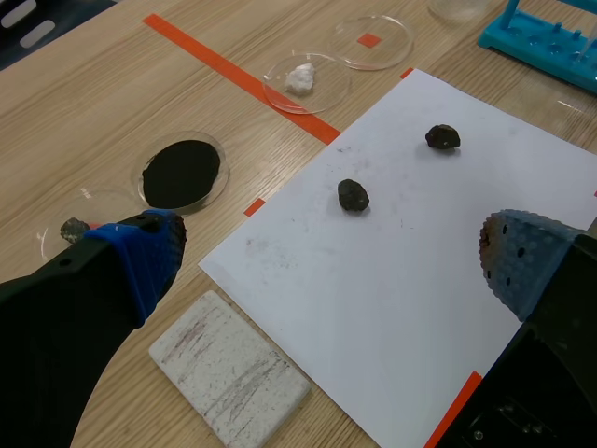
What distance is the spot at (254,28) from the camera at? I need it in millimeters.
approximately 436 millimeters
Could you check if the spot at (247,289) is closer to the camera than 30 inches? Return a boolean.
true
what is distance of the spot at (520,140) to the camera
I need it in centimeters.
approximately 32.6 centimeters
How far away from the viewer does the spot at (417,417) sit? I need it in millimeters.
approximately 229 millimeters
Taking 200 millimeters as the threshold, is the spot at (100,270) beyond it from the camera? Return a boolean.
false
